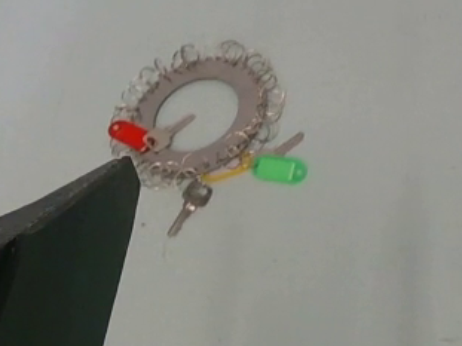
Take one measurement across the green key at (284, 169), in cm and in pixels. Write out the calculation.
Real span ~ 4.7 cm
Endpoints: (253, 165), (306, 172)
Span in pixels = sqrt((306 - 253)**2 + (172 - 165)**2) = 53 px
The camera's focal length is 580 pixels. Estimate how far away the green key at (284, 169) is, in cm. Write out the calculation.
Distance from the camera = focal length * real span / span in pixels = 580 * 4.7 / 53 = 51.4 cm
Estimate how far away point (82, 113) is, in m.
0.597
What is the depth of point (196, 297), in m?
0.458
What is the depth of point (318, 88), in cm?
55.7
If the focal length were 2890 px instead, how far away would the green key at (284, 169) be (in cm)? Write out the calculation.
Distance from the camera = focal length * real span / span in pixels = 2890 * 4.7 / 53 = 256.3 cm
